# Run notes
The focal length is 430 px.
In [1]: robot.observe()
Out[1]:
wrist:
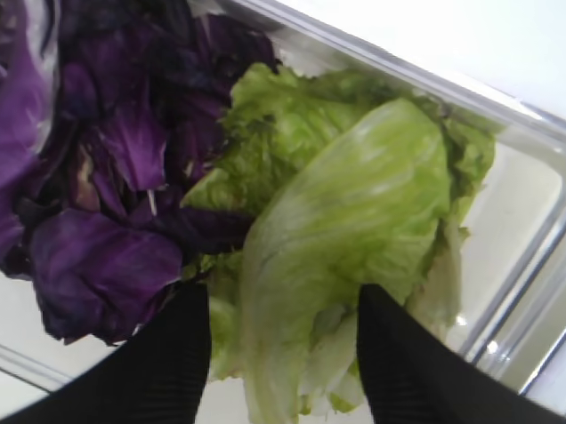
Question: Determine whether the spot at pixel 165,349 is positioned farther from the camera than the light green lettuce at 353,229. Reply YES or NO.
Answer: NO

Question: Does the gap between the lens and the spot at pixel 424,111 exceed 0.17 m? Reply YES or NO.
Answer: NO

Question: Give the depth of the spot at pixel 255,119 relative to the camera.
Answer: 0.137 m

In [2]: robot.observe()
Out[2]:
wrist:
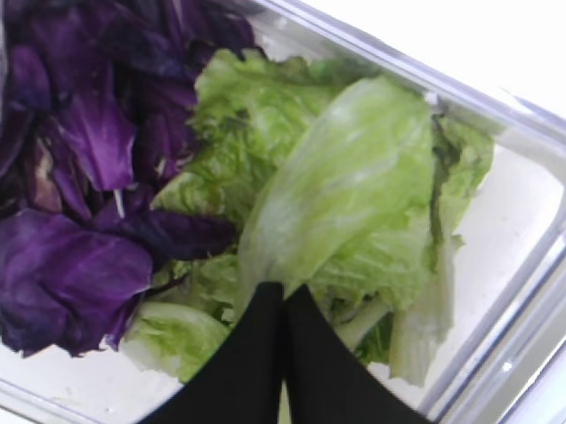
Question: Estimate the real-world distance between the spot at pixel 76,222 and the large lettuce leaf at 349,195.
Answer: 0.088 m

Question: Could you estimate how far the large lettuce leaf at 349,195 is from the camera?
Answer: 0.110 m

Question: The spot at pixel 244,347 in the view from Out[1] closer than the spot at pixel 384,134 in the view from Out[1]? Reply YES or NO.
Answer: NO

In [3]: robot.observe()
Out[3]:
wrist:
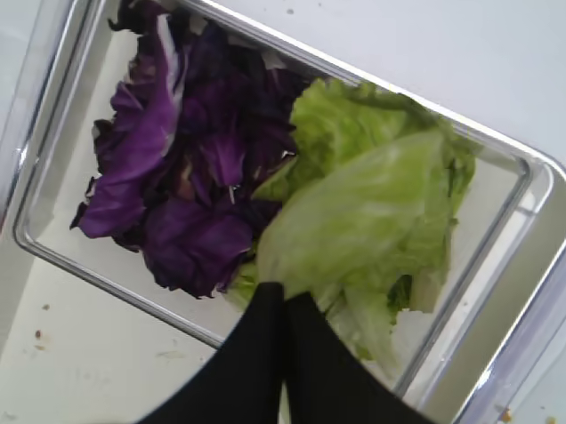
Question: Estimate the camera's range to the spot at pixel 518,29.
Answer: 0.202 m

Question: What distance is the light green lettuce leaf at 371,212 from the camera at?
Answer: 0.113 m

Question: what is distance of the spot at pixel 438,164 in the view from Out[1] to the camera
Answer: 0.120 m

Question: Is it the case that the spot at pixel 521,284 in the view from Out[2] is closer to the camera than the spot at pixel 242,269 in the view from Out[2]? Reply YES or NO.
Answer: NO

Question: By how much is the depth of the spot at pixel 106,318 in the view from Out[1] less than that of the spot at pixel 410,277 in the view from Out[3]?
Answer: 0.044 m

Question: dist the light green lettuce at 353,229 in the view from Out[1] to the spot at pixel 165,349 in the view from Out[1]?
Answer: 0.060 m

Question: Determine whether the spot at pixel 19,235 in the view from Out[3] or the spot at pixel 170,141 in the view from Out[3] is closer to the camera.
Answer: The spot at pixel 170,141 in the view from Out[3]

